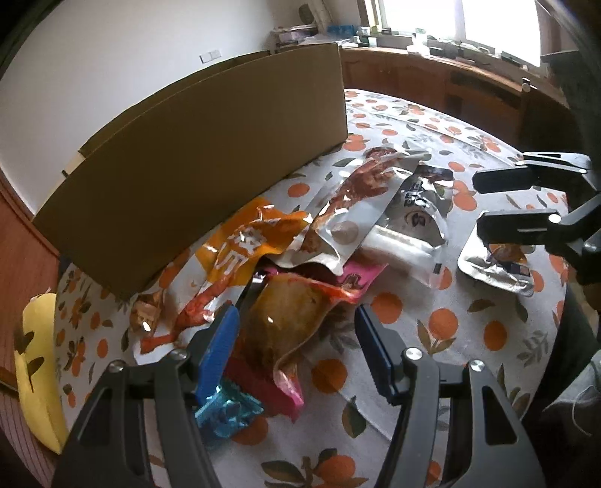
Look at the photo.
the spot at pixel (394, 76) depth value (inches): 40
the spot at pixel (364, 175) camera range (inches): 7
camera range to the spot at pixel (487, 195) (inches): 7
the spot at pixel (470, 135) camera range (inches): 9
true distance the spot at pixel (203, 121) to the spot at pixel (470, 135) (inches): 13
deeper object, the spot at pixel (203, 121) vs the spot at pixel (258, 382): spot at pixel (203, 121)
